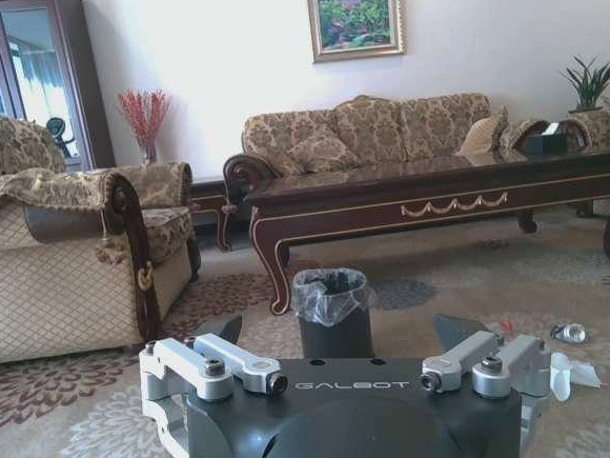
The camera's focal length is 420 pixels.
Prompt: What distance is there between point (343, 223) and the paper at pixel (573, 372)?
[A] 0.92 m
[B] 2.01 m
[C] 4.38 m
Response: A

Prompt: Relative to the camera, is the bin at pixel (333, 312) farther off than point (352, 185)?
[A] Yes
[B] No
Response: B

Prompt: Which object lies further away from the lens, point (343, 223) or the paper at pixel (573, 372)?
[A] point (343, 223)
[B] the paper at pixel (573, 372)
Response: A

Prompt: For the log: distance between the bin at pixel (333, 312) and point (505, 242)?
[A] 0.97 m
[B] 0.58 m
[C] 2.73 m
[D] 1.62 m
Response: D

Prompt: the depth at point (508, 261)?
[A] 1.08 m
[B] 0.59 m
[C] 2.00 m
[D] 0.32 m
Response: C

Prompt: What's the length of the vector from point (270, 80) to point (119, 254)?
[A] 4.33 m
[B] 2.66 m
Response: B

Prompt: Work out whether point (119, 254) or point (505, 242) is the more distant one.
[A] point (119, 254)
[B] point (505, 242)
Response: B

